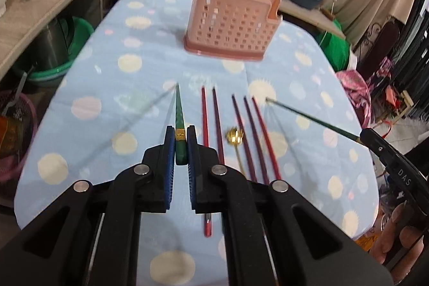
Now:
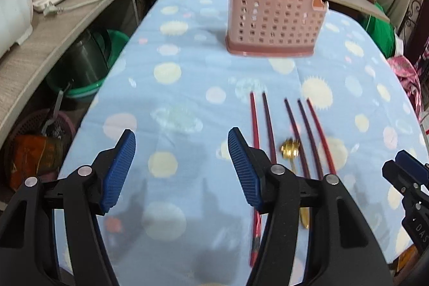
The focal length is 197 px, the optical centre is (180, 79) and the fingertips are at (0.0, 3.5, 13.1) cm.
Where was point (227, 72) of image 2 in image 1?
[182, 67]
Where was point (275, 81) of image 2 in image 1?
[225, 79]
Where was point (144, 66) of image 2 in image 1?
[109, 55]
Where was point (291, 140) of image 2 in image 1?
[236, 129]
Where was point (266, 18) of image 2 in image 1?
[223, 24]
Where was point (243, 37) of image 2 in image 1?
[200, 38]
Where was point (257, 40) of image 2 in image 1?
[213, 42]
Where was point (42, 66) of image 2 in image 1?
[17, 46]
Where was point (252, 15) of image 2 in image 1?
[211, 20]
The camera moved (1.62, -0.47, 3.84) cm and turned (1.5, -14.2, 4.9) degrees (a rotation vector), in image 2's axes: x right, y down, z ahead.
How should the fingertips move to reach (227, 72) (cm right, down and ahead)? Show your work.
In image 1: (182, 67)
Lens distortion: small
Corrected for the turn = (182, 67) rotated by (-1.5, 14.2, -4.9) degrees = (231, 70)
Parallax in x = 231 - 227 = 4 px, too small to triangulate
Depth ≈ 31.9 cm
Right of the camera = (x - centre x) × depth / focal length = (227 - 180) × 31.9 / 197 = 7.6 cm
Down from the camera = (y - centre y) × depth / focal length = (72 - 79) × 31.9 / 197 = -1.1 cm
From the fingertips = (right, down, depth) - fingertips = (7.6, -1.1, 31.9) - (0.0, 3.5, 13.1) = (7.6, -4.6, 18.8) cm
Between the fingers? no
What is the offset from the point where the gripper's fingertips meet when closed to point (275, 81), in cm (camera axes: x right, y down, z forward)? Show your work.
In image 1: (225, 79)
Lens distortion: small
Corrected for the turn = (225, 79) rotated by (-1.5, 14.2, -4.9) degrees = (281, 78)
Parallax in x = 281 - 275 = 6 px, too small to triangulate
Depth ≈ 29.5 cm
Right of the camera ≈ 15.5 cm
Down from the camera ≈ 0.4 cm
From the fingertips = (right, down, depth) - fingertips = (15.5, 0.4, 29.5) - (0.0, 3.5, 13.1) = (15.5, -3.1, 16.4) cm
Between the fingers? no
